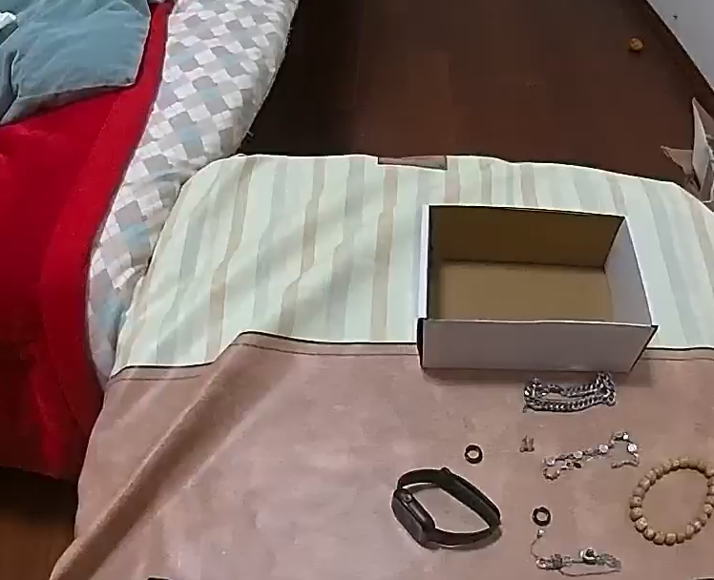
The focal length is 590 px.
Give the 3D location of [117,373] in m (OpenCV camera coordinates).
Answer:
(-0.215, 0.066, 0.491)

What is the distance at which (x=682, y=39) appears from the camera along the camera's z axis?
153.6 centimetres

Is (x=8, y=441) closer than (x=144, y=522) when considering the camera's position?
No

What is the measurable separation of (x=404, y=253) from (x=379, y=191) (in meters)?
0.09

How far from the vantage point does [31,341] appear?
536mm

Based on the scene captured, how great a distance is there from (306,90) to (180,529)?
4.432ft

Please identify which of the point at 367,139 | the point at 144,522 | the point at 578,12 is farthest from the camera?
the point at 578,12

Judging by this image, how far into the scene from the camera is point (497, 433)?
1.407ft

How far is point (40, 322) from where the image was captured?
0.52 metres

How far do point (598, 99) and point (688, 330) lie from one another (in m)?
1.20

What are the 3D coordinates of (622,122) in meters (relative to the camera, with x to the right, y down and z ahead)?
(0.677, -0.472, 1.398)

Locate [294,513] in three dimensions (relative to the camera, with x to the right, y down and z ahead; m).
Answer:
(-0.048, 0.161, 0.404)

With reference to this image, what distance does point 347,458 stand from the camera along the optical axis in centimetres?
42.7

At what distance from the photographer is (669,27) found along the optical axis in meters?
1.61

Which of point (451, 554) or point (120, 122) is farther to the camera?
point (120, 122)

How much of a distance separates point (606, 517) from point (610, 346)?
0.13 metres

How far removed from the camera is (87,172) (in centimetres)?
59.4

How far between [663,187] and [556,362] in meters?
0.28

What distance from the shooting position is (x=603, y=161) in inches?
51.06

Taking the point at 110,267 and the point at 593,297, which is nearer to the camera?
the point at 593,297

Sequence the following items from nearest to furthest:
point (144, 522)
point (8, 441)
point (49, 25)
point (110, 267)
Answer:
point (144, 522) → point (110, 267) → point (8, 441) → point (49, 25)

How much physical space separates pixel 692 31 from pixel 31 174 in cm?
173.8

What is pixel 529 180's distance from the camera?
1.965 ft
